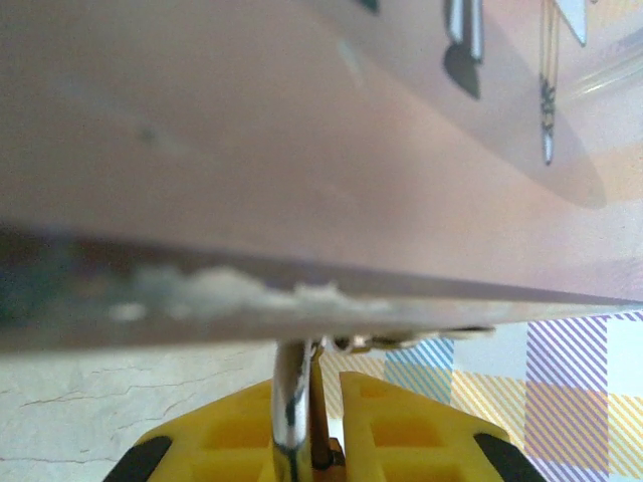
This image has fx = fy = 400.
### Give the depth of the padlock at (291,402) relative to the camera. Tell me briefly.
From the viewpoint of this photo, the padlock at (291,402) is 4.6 cm away.

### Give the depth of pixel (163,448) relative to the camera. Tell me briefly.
From the viewpoint of this photo, pixel (163,448) is 5.9 cm away.

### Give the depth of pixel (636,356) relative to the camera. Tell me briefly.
From the viewpoint of this photo, pixel (636,356) is 46.4 cm away.

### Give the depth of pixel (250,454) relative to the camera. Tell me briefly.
From the viewpoint of this photo, pixel (250,454) is 5.9 cm away.

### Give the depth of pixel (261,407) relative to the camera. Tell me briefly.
From the viewpoint of this photo, pixel (261,407) is 7.3 cm away.

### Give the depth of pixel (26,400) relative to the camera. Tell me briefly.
From the viewpoint of this photo, pixel (26,400) is 13.1 cm away.

